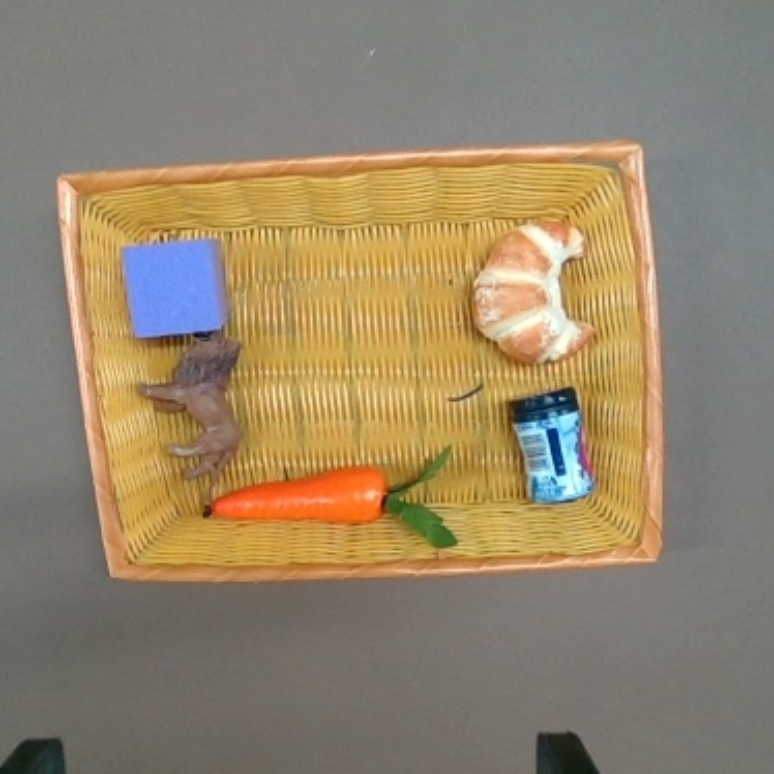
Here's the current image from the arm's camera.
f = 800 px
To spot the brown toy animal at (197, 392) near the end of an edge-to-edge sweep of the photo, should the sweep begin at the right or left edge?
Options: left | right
right
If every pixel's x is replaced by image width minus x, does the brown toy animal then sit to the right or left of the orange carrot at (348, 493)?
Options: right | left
right
